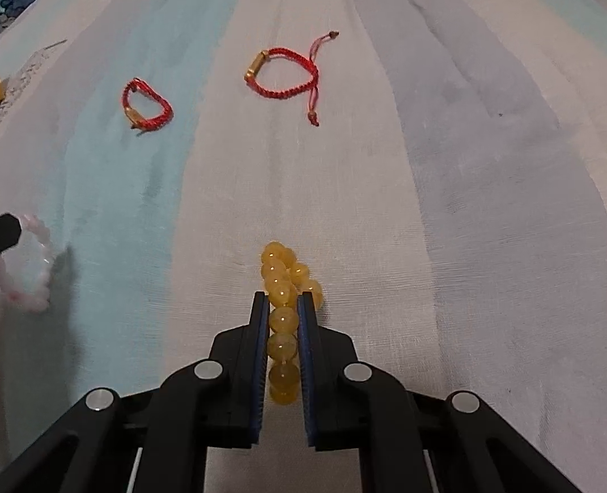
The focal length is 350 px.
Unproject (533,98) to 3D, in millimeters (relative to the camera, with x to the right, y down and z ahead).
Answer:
(193, -117, 224)

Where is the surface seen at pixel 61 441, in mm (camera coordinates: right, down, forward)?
(-46, 40, 48)

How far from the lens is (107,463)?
50 millimetres

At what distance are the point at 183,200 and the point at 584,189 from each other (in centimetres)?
27.9

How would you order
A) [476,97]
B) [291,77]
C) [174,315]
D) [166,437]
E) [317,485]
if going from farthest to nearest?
[291,77]
[476,97]
[174,315]
[317,485]
[166,437]

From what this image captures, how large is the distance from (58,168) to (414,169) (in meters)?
0.294

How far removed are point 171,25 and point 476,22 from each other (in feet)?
1.188

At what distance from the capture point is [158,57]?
0.309m

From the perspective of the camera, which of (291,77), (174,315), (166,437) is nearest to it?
(166,437)

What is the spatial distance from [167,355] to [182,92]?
0.709ft

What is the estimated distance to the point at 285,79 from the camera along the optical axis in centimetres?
25.6

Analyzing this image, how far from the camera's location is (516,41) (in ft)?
0.857

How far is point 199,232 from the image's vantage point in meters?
0.206

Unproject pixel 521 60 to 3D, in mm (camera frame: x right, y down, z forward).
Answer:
(209, -169, 246)

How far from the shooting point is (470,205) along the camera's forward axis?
19.3 cm

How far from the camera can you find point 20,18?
0.605 m

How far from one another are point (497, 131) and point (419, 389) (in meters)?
0.181

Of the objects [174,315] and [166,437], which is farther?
[174,315]

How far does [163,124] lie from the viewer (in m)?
0.248

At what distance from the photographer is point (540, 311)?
0.161m

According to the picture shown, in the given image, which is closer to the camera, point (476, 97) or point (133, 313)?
point (133, 313)

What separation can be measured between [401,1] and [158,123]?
0.296m

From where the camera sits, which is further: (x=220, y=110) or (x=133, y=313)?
(x=220, y=110)
